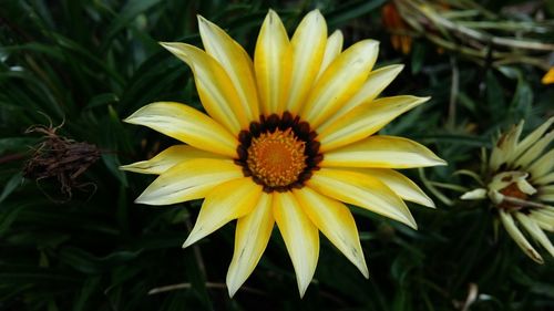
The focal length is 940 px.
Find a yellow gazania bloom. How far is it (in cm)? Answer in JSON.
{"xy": [285, 143], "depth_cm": 26.4}
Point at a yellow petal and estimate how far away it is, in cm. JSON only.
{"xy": [381, 154], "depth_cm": 24.5}
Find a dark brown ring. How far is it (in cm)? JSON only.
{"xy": [272, 127], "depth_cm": 26.4}
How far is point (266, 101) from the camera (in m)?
0.26
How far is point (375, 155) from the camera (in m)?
0.24
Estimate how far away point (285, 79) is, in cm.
25.2
